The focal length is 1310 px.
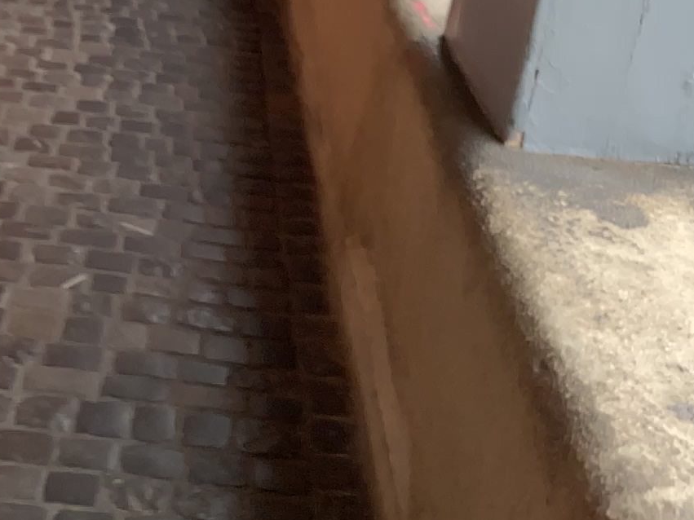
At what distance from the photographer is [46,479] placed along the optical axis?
207 cm

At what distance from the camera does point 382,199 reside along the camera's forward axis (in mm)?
2458

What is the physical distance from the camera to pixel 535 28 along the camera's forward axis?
5.99 feet

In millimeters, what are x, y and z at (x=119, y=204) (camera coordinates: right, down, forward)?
(-528, -127, 3014)

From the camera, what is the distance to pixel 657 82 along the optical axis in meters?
1.89

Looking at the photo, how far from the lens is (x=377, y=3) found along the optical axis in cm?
278

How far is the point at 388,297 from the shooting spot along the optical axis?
2.32 meters

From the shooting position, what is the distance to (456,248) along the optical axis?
1.86m

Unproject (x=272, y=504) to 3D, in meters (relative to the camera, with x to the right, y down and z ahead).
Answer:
(-0.12, 0.39, 2.12)

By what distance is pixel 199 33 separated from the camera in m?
4.18

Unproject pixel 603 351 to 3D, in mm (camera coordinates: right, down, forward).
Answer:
(271, 97, 1438)

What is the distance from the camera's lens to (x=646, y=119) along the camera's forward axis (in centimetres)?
191
